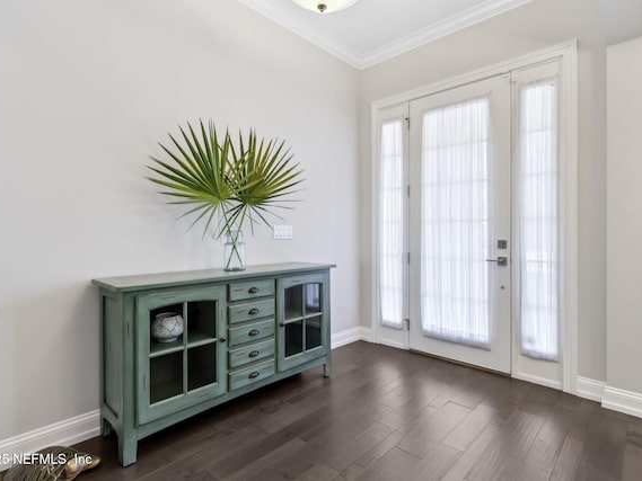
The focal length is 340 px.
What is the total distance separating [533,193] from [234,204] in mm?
2361

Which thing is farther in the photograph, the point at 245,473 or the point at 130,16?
the point at 130,16

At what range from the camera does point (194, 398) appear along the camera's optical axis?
2.02 meters

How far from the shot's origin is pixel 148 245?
7.47 ft

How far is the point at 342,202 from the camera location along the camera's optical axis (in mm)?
3677

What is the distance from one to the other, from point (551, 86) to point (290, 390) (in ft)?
10.0

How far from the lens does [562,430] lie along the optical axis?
2015 millimetres

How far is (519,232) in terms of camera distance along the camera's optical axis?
272 cm

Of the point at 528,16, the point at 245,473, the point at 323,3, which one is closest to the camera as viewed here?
the point at 245,473

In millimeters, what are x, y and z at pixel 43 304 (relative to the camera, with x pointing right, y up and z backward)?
(-1516, -352, -1901)

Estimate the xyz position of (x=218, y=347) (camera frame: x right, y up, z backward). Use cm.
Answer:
(-64, -67, -214)

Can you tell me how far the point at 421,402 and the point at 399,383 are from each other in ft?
1.10

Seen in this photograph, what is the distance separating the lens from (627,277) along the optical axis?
222cm

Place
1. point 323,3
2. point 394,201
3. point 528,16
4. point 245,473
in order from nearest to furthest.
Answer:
point 245,473 → point 323,3 → point 528,16 → point 394,201

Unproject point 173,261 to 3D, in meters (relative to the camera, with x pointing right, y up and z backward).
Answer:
(-1.02, -0.15, -2.40)

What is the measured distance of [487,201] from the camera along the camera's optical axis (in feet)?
9.46

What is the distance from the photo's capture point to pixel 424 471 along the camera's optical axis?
66.8 inches

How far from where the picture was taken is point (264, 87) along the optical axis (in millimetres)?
2953

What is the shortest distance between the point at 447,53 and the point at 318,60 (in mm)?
1230

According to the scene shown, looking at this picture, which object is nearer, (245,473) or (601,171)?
(245,473)

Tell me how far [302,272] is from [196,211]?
0.91m

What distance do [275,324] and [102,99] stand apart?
1.81 meters

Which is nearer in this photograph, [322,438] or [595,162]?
[322,438]
